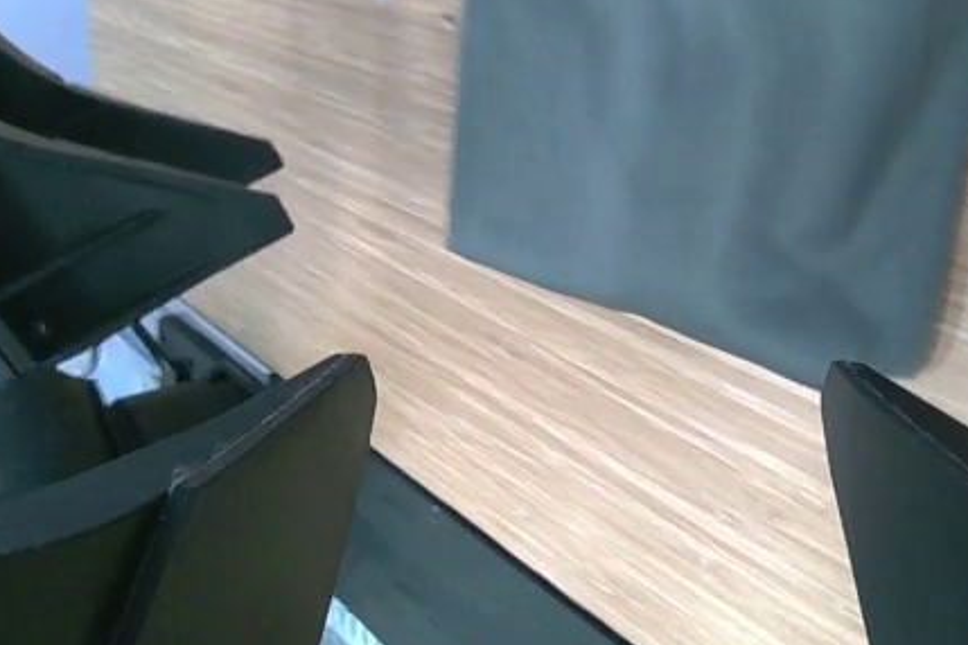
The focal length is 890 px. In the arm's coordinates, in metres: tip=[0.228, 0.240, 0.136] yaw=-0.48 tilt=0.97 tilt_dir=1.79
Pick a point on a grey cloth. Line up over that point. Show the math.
Grey cloth: at (723, 50)
Where the gripper would land: (892, 280)
Gap right in the picture: about -0.048 m
Gap up in the picture: about 0.060 m
Picture right, in the arm's axes = (cos(yaw), sin(yaw)) = (cos(-0.48), sin(-0.48)) = (0.887, -0.462)
Picture up, in the arm's axes = (-sin(yaw), cos(yaw)) = (0.462, 0.887)
Move = gap right * picture right + gap up * picture up = -0.048 * (0.887, -0.462) + 0.060 * (0.462, 0.887) = (-0.015, 0.075) m
Goal = tip + move = (0.228, 0.240) + (-0.015, 0.075) = (0.213, 0.315) m
Distance to move = sqrt((-0.015)^2 + 0.075^2) = 0.076 m
Lined up before moving (within 0.02 m)? 0.076 >= 0.02, so no
